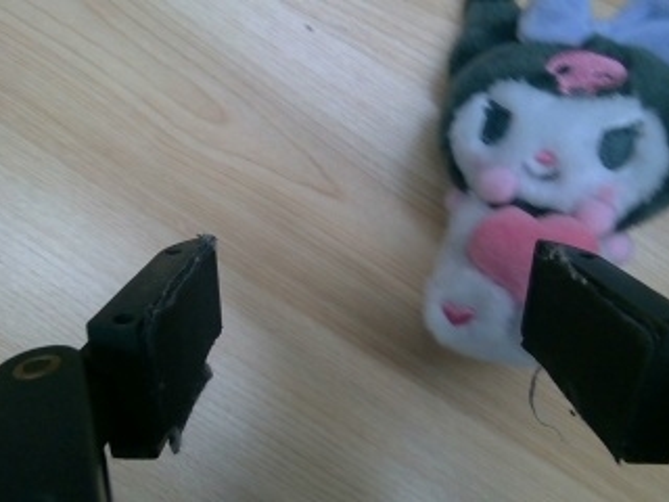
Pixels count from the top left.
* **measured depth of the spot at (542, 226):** 4.6 in
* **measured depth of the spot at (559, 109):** 4.7 in
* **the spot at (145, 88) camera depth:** 6.3 in
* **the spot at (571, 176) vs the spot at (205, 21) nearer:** The spot at (571, 176)
